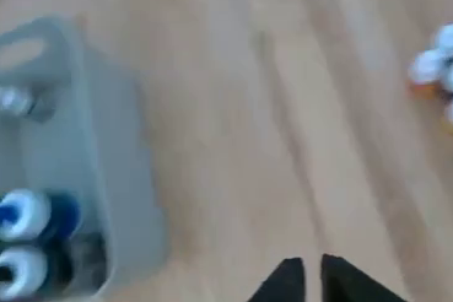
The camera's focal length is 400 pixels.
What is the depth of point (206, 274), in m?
0.313
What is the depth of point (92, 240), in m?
0.293
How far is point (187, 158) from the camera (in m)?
0.323
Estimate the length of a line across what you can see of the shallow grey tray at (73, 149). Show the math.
Real size ≈ 19.2 cm
Edge pixels: (1, 36), (125, 283)
Size in the image = sqrt((125 - 1)^2 + (283 - 36)^2) = 276 px
